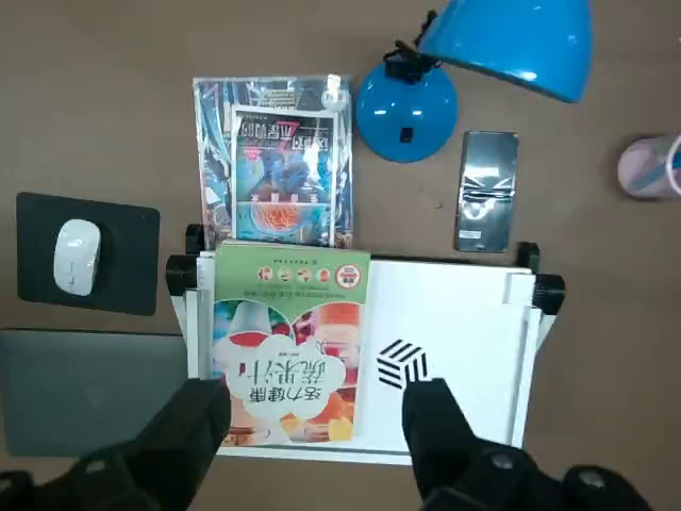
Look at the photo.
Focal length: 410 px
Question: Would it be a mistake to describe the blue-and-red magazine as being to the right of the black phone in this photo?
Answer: yes

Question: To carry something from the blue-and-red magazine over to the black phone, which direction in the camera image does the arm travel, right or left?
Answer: right

